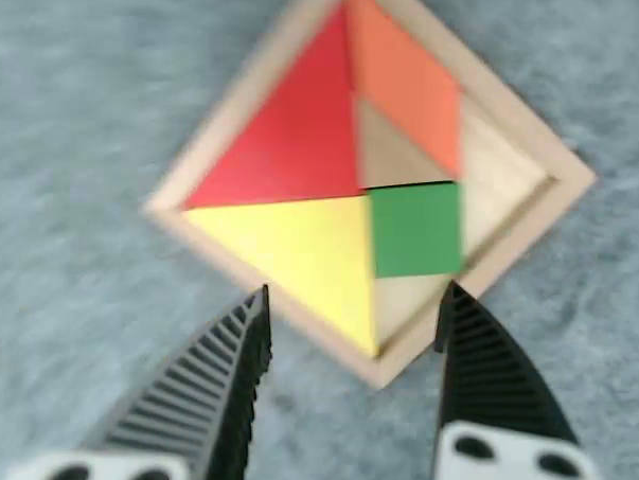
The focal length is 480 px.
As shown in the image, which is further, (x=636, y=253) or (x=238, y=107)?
(x=636, y=253)

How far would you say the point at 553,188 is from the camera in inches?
7.10

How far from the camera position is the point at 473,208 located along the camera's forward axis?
0.622ft

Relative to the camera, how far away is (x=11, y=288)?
204 mm

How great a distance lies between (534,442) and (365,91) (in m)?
0.128

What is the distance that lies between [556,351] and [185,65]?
0.193 metres

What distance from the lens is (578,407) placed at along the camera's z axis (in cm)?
21.7

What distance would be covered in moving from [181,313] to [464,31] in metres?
0.158

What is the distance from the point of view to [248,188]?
18.1cm

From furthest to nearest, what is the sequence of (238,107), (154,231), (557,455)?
(154,231) → (238,107) → (557,455)

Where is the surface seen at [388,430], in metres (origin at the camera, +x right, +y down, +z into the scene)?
(0.032, 0.088, 0.221)

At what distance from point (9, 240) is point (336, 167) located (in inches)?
5.42

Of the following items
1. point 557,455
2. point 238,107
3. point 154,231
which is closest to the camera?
point 557,455

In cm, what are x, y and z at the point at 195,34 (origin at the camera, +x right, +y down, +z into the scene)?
(-4.5, -7.4, 17.4)

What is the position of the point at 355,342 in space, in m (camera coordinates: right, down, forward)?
(0.015, 0.043, 0.199)

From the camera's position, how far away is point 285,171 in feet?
0.587

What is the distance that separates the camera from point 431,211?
184 mm

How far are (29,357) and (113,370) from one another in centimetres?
3.7

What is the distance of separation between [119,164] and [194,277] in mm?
54

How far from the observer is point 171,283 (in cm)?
20.2

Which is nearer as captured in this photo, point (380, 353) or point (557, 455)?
point (557, 455)

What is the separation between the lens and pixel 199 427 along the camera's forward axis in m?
0.082
